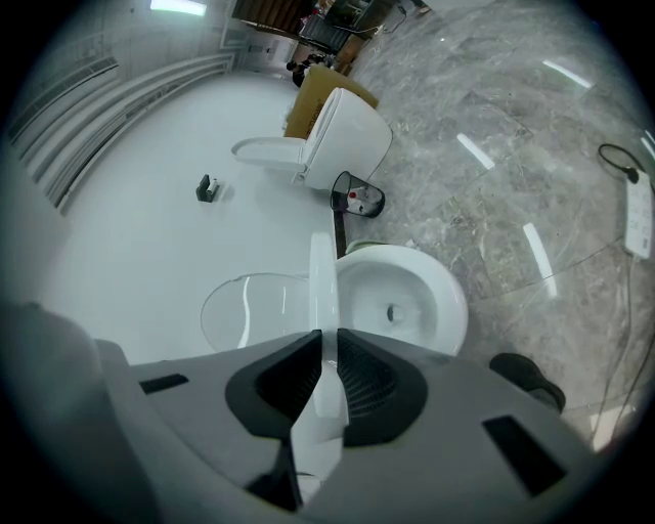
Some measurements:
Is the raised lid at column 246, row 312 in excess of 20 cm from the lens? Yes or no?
yes
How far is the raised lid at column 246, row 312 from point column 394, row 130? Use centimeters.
Roughly 135.7 cm.
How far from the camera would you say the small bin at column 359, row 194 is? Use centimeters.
Approximately 82.3 cm.
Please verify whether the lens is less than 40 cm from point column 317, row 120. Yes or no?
no
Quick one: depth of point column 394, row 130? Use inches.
Somewhere near 32.7 in.
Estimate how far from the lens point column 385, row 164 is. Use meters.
0.909 m or so.
